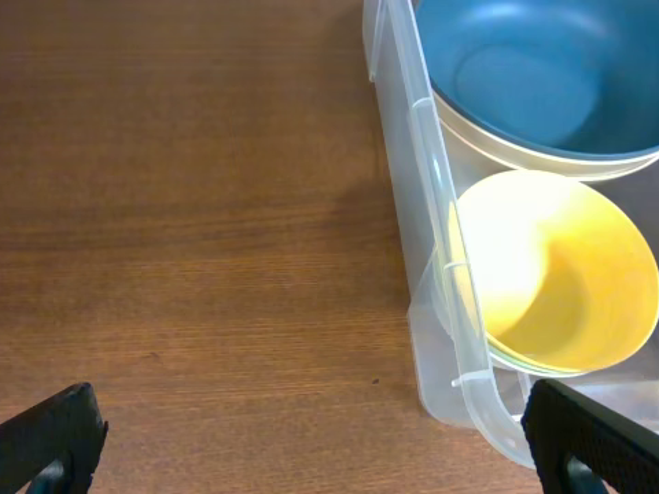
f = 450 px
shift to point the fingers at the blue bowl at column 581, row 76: 22 cm right; 4 cm up
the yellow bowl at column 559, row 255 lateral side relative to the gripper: right
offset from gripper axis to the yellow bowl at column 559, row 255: 16 cm right; 6 cm down
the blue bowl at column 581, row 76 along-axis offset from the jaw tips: 32 cm
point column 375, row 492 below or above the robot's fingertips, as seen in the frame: below
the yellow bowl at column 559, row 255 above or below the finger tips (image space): above
